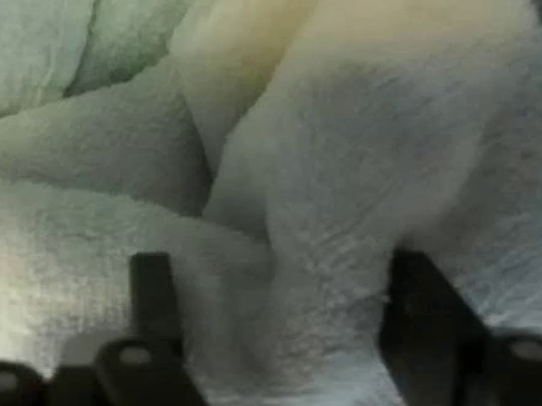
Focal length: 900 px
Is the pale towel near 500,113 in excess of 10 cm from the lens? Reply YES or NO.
YES
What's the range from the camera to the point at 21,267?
Depth: 17.1 cm.
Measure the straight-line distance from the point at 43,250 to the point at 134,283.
~3.0 cm
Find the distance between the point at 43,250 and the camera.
Estimated at 17.2 cm.
